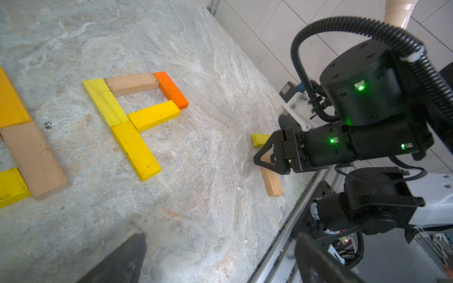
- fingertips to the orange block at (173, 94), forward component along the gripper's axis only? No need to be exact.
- 27 centimetres
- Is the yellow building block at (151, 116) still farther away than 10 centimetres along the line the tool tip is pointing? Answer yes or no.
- yes
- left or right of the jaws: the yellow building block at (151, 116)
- left
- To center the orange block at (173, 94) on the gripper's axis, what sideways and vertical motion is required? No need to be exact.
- left 9 centimetres, up 3 centimetres
